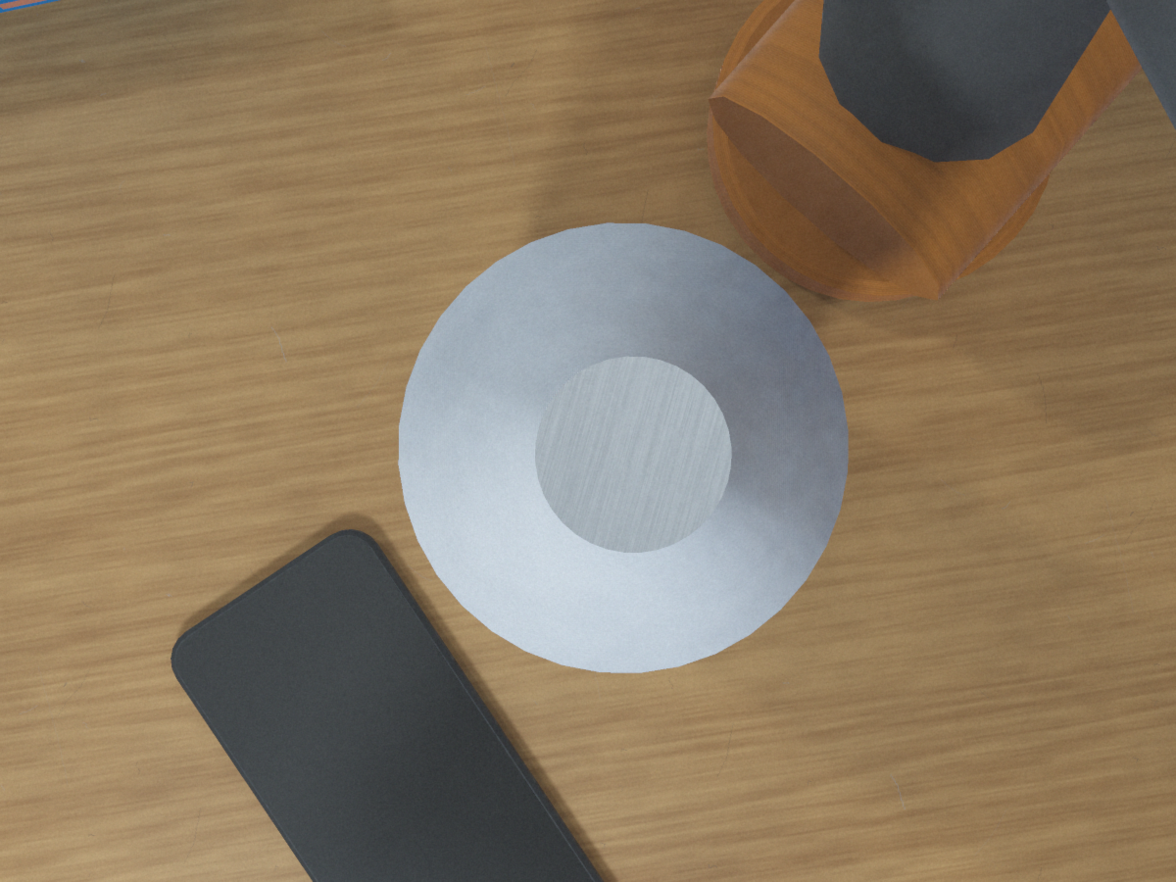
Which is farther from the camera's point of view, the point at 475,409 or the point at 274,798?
the point at 274,798

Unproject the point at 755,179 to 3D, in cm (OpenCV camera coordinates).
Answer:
(5.0, -7.9, 55.6)

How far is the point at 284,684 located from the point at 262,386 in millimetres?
95

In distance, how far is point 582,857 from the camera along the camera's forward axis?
0.58 meters

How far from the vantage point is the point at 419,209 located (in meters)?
0.59

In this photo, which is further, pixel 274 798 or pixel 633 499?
pixel 274 798

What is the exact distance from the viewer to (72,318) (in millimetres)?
591

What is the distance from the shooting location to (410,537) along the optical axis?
1.941 ft

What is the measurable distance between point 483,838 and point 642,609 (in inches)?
10.82

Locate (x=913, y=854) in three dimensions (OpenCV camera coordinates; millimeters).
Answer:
(105, 133, 592)

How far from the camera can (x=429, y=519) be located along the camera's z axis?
0.35 metres

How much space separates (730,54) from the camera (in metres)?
0.56

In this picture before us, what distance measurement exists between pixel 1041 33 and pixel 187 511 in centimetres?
34.1

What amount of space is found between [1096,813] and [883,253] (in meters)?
0.22

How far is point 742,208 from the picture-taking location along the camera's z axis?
55.8 cm

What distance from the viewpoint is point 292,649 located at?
58.4cm

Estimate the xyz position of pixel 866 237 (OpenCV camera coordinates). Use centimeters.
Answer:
(7.3, -5.3, 48.4)

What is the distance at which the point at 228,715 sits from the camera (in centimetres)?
58.4

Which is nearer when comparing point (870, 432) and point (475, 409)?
point (475, 409)

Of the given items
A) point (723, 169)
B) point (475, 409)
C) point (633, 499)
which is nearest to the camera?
point (633, 499)

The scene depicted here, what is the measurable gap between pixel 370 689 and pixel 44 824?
116 millimetres

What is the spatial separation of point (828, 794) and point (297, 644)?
17.7cm

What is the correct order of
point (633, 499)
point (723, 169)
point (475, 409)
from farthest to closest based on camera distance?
point (723, 169) > point (475, 409) > point (633, 499)
